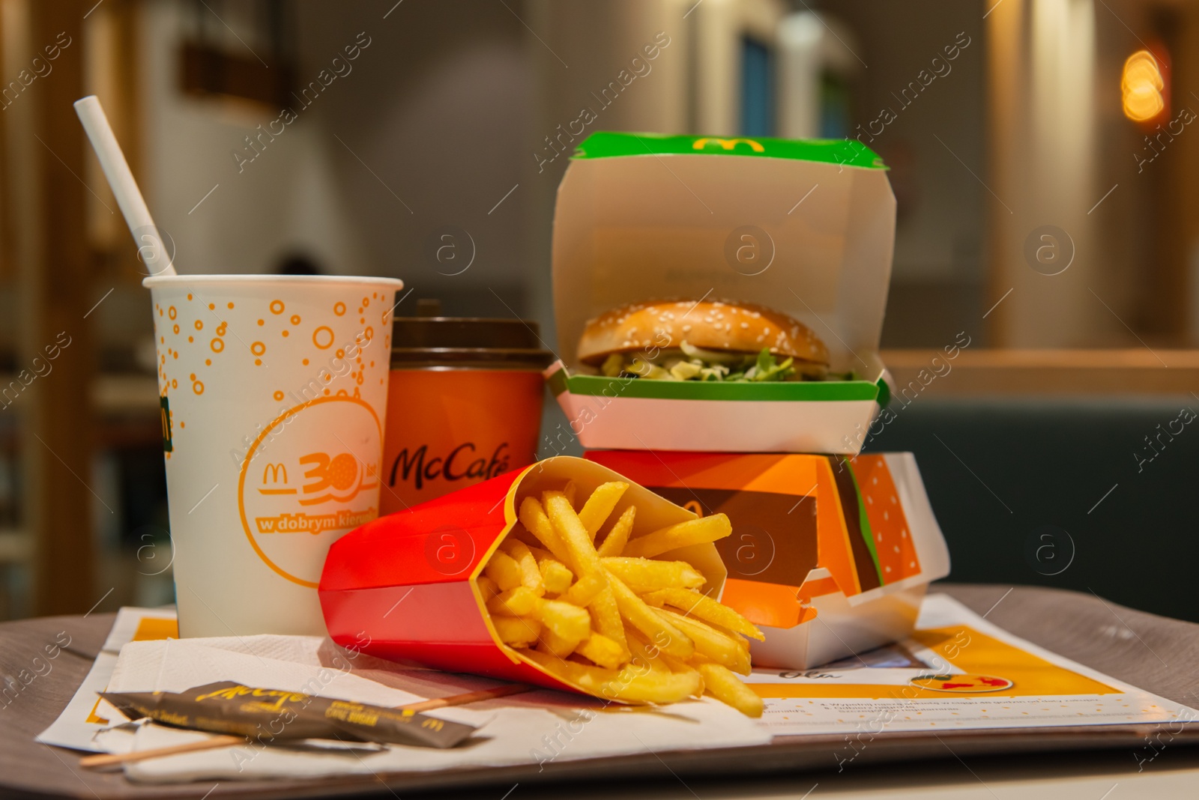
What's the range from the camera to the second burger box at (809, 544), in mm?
about 515 mm
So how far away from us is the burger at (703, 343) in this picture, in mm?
about 571 mm
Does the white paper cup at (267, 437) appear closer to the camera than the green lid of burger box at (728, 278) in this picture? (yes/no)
yes
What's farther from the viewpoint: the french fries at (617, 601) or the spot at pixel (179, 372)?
the spot at pixel (179, 372)
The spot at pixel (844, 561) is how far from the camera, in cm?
about 52.2 cm
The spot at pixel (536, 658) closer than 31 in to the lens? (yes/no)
yes
